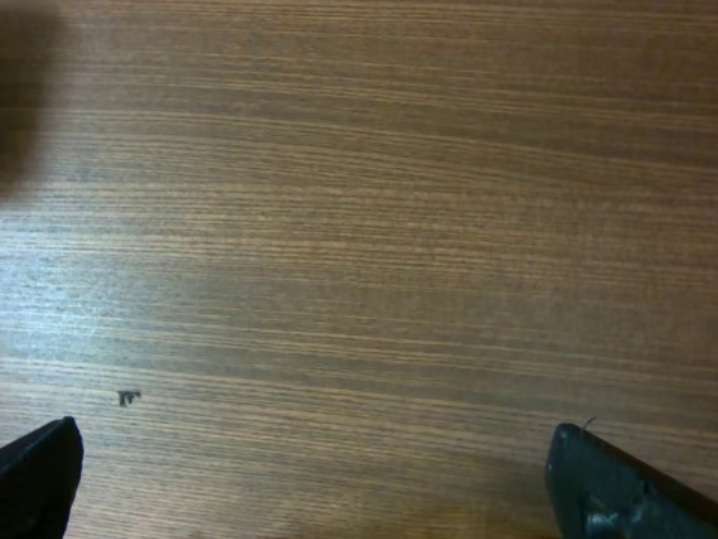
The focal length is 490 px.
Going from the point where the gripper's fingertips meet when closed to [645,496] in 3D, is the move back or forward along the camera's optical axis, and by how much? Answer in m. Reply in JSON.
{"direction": "back", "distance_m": 0.023}

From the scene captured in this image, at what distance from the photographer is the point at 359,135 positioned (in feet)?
0.799

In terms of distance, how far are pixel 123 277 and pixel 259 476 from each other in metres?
0.118

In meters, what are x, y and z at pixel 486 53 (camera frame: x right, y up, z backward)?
(0.063, 0.108, -0.249)

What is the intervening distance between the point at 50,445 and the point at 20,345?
0.193 meters

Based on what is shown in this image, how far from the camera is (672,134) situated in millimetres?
244

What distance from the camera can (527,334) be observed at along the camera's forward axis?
233 millimetres

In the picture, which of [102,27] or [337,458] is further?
[102,27]

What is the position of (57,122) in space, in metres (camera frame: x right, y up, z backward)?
(-0.161, 0.079, -0.244)

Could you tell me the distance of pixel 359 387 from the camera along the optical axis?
23.0cm

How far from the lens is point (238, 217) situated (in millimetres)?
238

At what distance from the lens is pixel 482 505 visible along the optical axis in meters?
0.224

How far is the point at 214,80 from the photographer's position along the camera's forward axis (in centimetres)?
24.6

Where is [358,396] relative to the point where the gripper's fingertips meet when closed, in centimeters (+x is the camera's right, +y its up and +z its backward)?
(0.8, -2.5, -13.5)

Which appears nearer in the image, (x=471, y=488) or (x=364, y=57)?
(x=471, y=488)

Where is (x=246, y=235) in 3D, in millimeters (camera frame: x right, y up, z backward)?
(-56, 17, -237)

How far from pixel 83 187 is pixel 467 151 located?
197 millimetres

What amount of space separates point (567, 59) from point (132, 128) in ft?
0.733

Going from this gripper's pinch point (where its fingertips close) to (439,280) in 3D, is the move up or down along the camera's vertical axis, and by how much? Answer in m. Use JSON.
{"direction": "up", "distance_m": 0.029}

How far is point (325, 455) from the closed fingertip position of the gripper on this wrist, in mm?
142

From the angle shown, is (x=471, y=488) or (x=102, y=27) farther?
(x=102, y=27)

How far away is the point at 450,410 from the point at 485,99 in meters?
0.152

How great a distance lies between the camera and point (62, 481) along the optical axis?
0.273 ft

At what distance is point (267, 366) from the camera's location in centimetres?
23.0

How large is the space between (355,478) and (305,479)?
23mm
